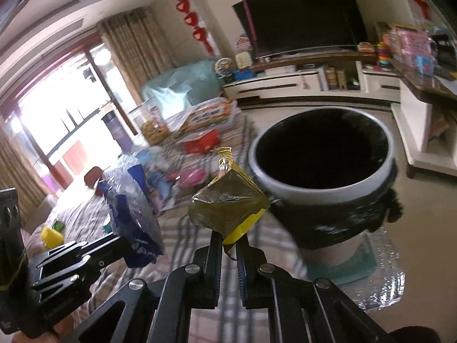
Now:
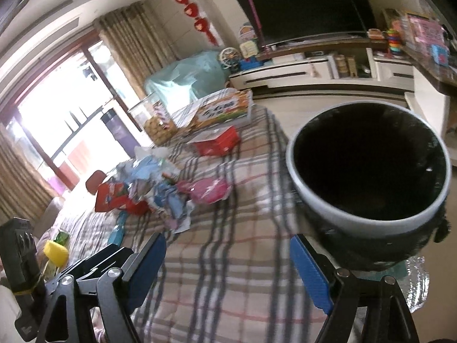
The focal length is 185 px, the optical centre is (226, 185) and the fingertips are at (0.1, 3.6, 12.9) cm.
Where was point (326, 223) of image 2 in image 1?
[273, 194]
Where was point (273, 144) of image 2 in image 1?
[245, 143]
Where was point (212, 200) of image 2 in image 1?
[192, 183]
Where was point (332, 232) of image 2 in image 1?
[277, 201]
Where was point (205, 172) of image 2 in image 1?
[189, 165]
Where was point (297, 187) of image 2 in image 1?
[253, 171]
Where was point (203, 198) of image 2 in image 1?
[185, 182]
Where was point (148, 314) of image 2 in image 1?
[133, 274]
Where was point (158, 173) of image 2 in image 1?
[152, 163]
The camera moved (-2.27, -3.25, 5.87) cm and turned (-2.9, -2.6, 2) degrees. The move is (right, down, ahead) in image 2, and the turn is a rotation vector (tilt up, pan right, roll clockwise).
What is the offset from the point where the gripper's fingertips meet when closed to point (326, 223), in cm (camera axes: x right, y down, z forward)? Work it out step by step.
Match in image 1: (273, 194)
Lens distortion: too large to triangulate
Depth ≈ 13.5 cm
Right of the camera ≈ 8.4 cm
Down from the camera ≈ 3.1 cm
Offset = (right, down, depth) - fingertips = (8.4, 3.1, 13.5) - (0.1, 3.6, 12.9) = (8.3, -0.5, 0.6) cm
Between the fingers? no
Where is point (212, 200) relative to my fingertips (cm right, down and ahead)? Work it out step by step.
Match in image 1: (192, 183)
Lens distortion: small
Corrected for the turn = (192, 183) rotated by (2.9, 2.6, -2) degrees = (200, 175)
Parallax in y = 175 - 200 = -25 px
Pixels from centre = 175 - 185 = -10 px
Depth = (focal length × move down - pixels from centre × move ahead) / parallax = (185 × (-3.25) - (-10) × 5.87) / (-25) = (-601.25 - (-58.7)) / (-25) = -542.55 / (-25) = 21.7 cm
Right of the camera = (x - centre x) × depth / focal length = (212 - 226) × 21.7 / 185 = -1.6 cm
Down from the camera = (y - centre y) × depth / focal length = (200 - 185) × 21.7 / 185 = 1.8 cm
Offset = (right, down, depth) - fingertips = (-1.6, 1.8, 21.7) - (0.1, 3.6, 12.9) = (-1.7, -1.8, 8.8) cm
Between the fingers? no
